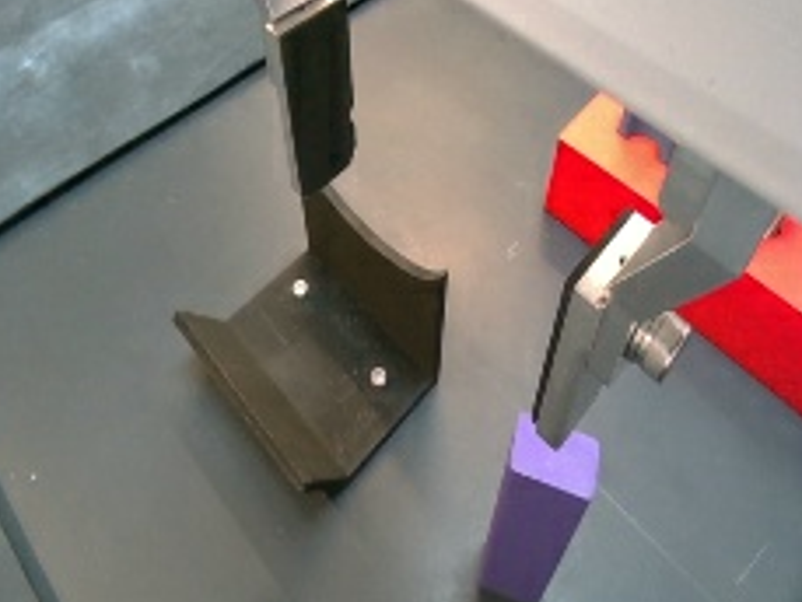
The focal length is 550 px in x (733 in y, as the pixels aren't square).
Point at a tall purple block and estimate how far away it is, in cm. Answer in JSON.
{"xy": [544, 491], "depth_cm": 20.8}
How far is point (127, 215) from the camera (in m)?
0.41
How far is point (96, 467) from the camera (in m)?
0.32
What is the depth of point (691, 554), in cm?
29.7
